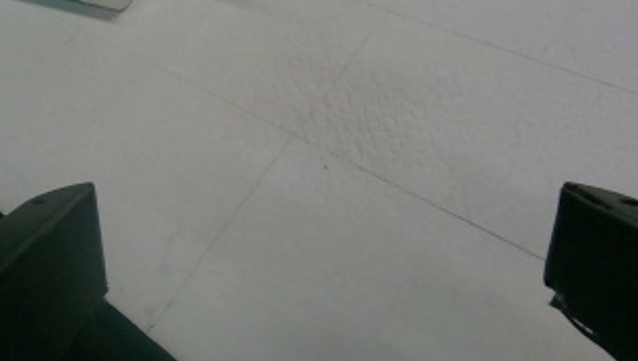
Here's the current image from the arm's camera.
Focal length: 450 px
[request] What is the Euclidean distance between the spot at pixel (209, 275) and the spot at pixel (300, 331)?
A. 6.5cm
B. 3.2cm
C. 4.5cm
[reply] C.
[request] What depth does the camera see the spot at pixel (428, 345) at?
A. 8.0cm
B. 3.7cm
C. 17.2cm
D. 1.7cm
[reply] C.
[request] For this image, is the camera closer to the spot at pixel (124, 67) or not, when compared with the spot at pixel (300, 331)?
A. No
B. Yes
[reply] A.
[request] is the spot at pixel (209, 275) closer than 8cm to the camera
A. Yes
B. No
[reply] B.
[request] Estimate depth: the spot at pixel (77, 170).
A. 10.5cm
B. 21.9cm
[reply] B.
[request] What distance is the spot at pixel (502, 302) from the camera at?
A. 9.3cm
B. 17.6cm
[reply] B.
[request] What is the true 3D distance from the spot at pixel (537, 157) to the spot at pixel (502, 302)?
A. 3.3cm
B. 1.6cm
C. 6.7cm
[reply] C.
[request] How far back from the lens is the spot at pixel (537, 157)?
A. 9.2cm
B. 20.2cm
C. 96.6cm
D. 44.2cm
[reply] B.
